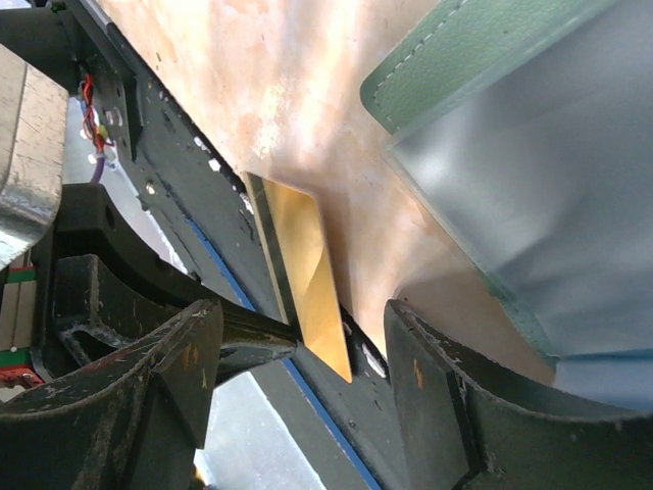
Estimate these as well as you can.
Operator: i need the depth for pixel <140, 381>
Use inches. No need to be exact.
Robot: ~3 in
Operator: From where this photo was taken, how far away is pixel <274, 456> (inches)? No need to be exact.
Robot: ~12 in
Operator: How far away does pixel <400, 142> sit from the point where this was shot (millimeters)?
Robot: ~84 mm
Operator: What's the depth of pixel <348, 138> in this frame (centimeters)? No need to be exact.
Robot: ~14 cm
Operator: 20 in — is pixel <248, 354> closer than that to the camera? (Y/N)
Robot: Y
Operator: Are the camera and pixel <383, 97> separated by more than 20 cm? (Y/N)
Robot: N
